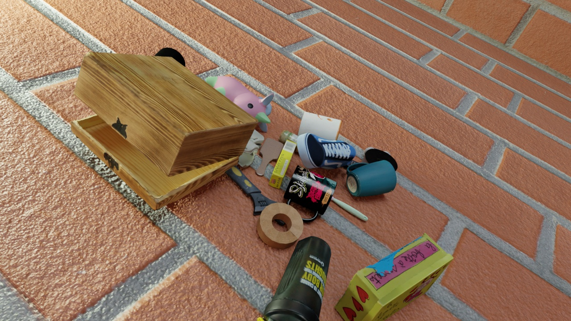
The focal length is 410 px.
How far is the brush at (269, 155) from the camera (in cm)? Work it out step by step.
Edges: (275, 140), (259, 175)
Physical size across the line of sight: about 9.8 cm
Size in pixels = sqrt((275 - 259)^2 + (175 - 140)^2) = 38 px
Distance = focal length * physical size / size in pixels = 410 * 9.8 / 38 = 105.7 cm
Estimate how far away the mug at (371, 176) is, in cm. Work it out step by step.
Edges: (346, 178), (396, 178)
Physical size across the line of sight: about 12.8 cm
Size in pixels = 396 - 346 = 50 px
Distance = focal length * physical size / size in pixels = 410 * 12.8 / 50 = 105.0 cm
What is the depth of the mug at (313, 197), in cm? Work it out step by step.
Edges: (323, 176), (303, 221)
Physical size across the line of sight: about 11.2 cm
Size in pixels = sqrt((323 - 303)^2 + (221 - 176)^2) = 49 px
Distance = focal length * physical size / size in pixels = 410 * 11.2 / 49 = 93.7 cm
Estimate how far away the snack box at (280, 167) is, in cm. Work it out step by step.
Edges: (291, 141), (273, 187)
Physical size across the line of sight: about 12.3 cm
Size in pixels = sqrt((291 - 273)^2 + (187 - 141)^2) = 49 px
Distance = focal length * physical size / size in pixels = 410 * 12.3 / 49 = 102.9 cm
